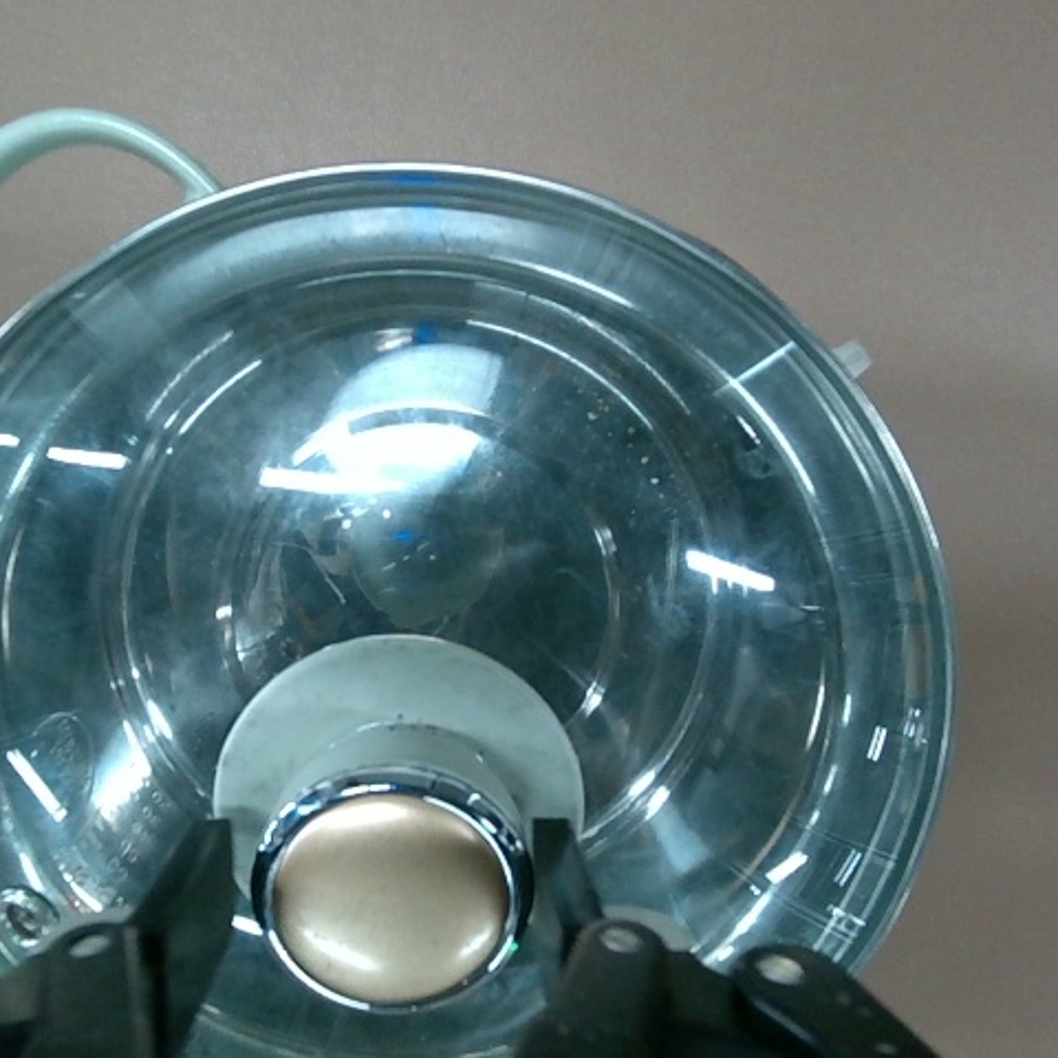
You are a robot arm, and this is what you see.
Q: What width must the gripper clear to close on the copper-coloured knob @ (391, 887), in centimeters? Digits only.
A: 3.9
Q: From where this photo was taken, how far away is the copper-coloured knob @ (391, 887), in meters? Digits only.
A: 0.138
